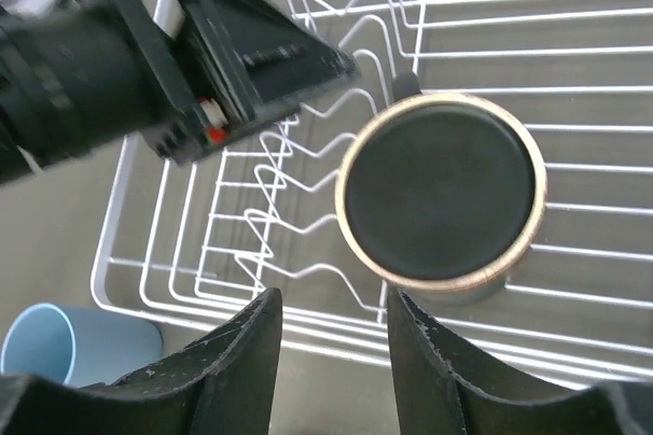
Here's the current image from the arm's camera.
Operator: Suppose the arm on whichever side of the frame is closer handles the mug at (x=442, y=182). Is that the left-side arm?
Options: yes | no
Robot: no
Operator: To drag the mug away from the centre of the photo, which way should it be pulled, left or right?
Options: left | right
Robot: right
